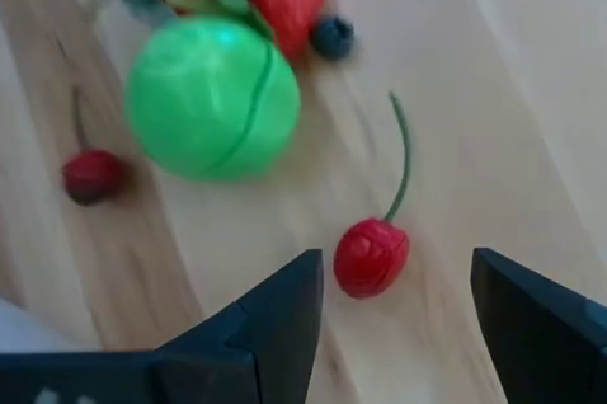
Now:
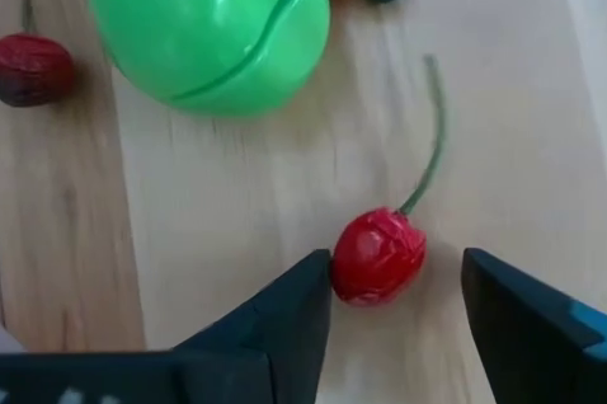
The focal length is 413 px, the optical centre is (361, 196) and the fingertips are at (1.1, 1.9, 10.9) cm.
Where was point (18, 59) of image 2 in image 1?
[84, 173]
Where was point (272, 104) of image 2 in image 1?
[269, 161]
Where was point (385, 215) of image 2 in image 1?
[369, 223]
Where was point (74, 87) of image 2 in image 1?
[125, 184]
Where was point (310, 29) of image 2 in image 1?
[284, 102]
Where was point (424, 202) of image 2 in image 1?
[407, 209]
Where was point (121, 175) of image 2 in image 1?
[172, 242]
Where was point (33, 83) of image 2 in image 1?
[97, 187]
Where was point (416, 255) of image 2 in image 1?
[396, 252]
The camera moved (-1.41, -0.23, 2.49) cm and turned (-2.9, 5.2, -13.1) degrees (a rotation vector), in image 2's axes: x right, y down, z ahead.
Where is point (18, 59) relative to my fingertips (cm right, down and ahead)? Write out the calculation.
In image 1: (84, 173)
Lens distortion: small
With the camera's turn undone = (84, 173) rotated by (2.9, -5.2, 13.1) degrees = (40, 78)
Shift in x = 40 - 18 = 22 px
Pixels from centre = 40 - 361 = -321 px
Depth = (focal length · move right - pixels from centre · move ahead) / shift = (413 · (-1.41) - (-321) · 2.49) / 22 = (-582.33 - (-799.29)) / 22 = 216.96 / 22 = 9.9 cm
Right of the camera = (x - centre x) · depth / focal length = (18 - 361) · 9.9 / 413 = -8.2 cm
Down from the camera = (y - centre y) · depth / focal length = (59 - 196) · 9.9 / 413 = -3.3 cm
From the fingertips = (right, down, depth) - fingertips = (-8.2, -3.3, 9.9) - (1.1, 1.9, 10.9) = (-9.3, -5.2, -1.0) cm
Between the fingers? no
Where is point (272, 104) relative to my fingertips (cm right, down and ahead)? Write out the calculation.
In image 1: (269, 161)
Lens distortion: small
With the camera's turn undone = (269, 161) rotated by (2.9, -5.2, 13.1) degrees = (241, 114)
Shift in x = 241 - 272 = -31 px
Pixels from centre = 241 - 361 = -120 px
Depth = (focal length · move right - pixels from centre · move ahead) / shift = (413 · (-1.41) - (-120) · 2.49) / (-31) = (-582.33 - (-298.8)) / (-31) = -283.53 / (-31) = 9.1 cm
Right of the camera = (x - centre x) · depth / focal length = (272 - 361) · 9.1 / 413 = -2.0 cm
Down from the camera = (y - centre y) · depth / focal length = (104 - 196) · 9.1 / 413 = -2.0 cm
From the fingertips = (right, down, depth) - fingertips = (-2.0, -2.0, 9.1) - (1.1, 1.9, 10.9) = (-3.1, -3.9, -1.8) cm
Between the fingers? no
